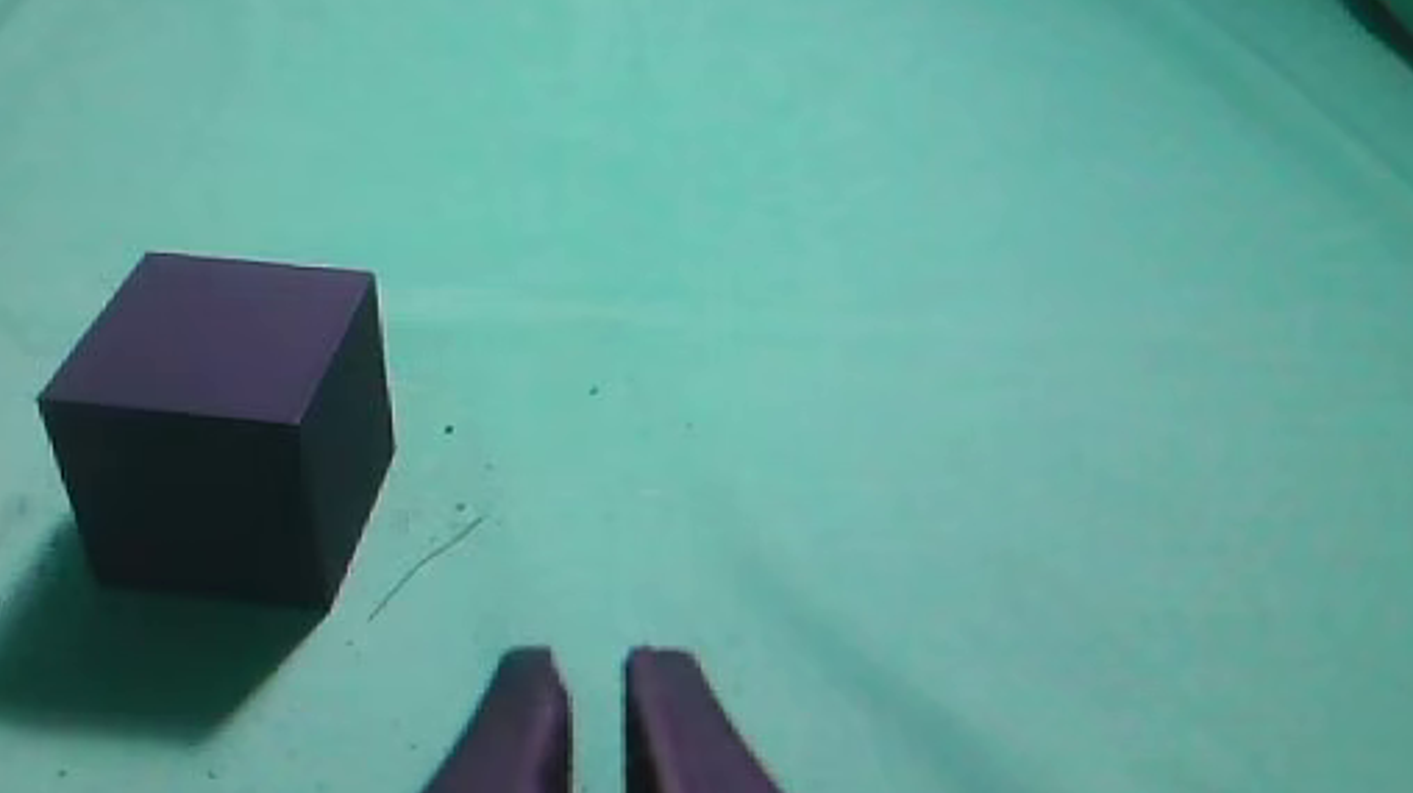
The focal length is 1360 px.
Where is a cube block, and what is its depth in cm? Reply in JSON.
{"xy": [215, 415], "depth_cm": 26.2}
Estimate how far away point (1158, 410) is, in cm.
34.5
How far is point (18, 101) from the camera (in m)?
0.486
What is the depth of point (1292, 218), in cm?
41.2
